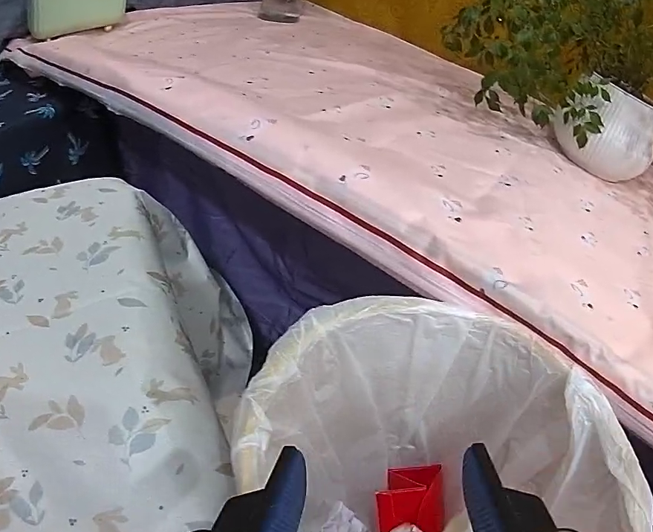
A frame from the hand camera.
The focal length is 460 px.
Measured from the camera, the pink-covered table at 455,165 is 45 centimetres away.
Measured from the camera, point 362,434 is 36 centimetres away.
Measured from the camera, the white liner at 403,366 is 33 centimetres away.
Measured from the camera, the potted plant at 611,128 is 51 centimetres away.
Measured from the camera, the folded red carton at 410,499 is 36 centimetres away.
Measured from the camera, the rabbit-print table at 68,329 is 25 centimetres away.
